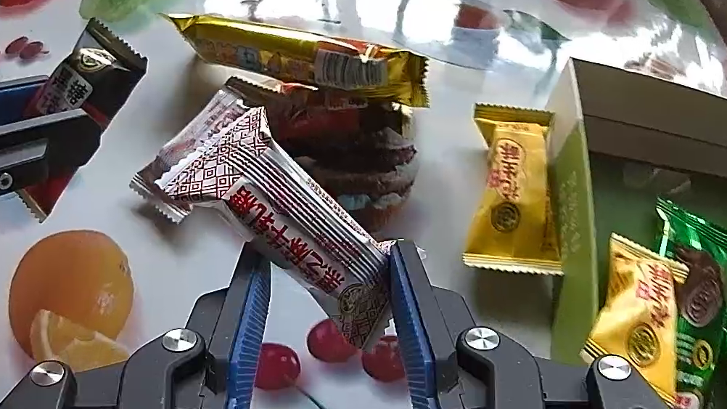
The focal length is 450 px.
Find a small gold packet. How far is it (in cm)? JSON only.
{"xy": [510, 196], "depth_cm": 16.1}
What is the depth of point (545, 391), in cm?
6.5
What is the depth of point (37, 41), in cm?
25.8
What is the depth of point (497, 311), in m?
0.151
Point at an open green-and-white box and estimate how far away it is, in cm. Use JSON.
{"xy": [573, 182], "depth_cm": 15.3}
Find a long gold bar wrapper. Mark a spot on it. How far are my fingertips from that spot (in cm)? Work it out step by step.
Where the fingertips would meet: pixel (328, 262), depth ≈ 12.9 cm
Long gold bar wrapper: pixel (304, 59), depth ≈ 18.5 cm
Ahead = object depth − fingertip depth = 18.5 − 12.9 = 5.6 cm
Right of the fingertips ≈ -1.0 cm
Down from the fingertips ≈ -7.0 cm
Distance = √(ahead² + right² + down²) = √(5.6² + (-1.0)² + (-7.0)²) = 9.0 cm
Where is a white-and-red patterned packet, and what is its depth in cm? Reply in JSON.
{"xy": [268, 196], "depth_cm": 10.5}
